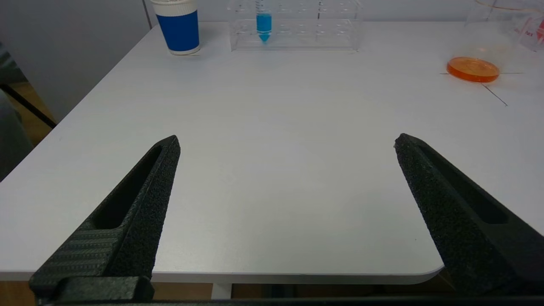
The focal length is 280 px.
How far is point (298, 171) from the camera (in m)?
0.286
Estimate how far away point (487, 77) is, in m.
0.416
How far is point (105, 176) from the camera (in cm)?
28.4
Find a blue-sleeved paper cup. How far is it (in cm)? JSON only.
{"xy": [174, 31], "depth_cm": 46.9}
